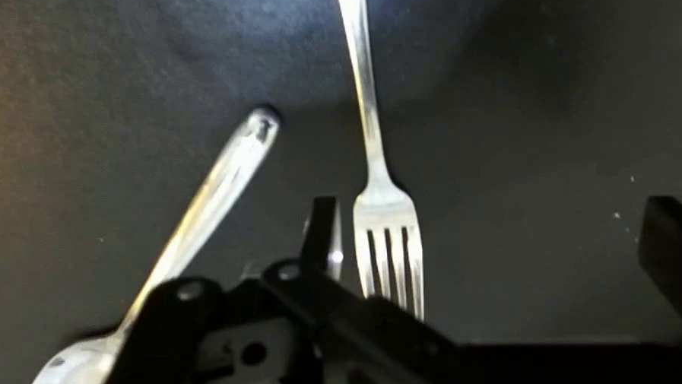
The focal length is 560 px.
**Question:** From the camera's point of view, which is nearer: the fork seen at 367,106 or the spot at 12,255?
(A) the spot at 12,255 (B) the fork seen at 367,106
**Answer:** B

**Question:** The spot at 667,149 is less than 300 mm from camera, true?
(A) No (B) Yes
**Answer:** B

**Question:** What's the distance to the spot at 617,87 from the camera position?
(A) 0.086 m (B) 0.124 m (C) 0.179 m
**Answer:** C

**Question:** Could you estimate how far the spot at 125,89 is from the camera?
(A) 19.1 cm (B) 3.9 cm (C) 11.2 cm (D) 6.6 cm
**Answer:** A

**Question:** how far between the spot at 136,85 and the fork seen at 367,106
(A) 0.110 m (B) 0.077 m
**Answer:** B

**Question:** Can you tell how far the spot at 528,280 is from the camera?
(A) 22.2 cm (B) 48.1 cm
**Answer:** A

